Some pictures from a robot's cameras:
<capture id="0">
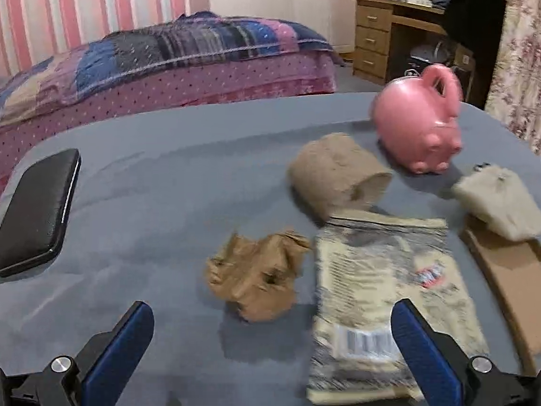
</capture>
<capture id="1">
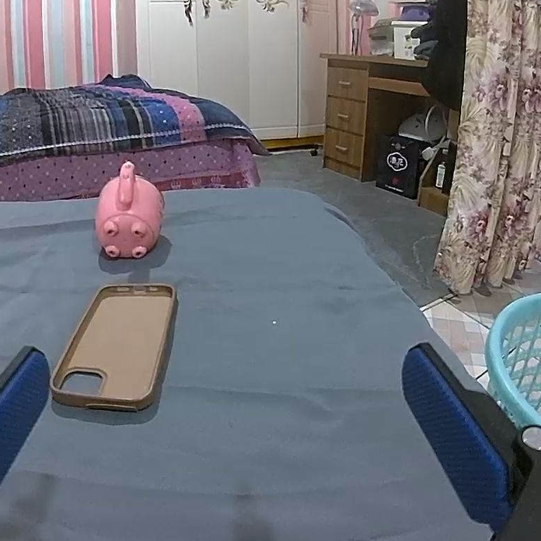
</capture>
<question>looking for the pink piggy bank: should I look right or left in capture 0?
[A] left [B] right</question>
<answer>[B] right</answer>
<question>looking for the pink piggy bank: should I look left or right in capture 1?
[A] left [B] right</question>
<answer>[A] left</answer>
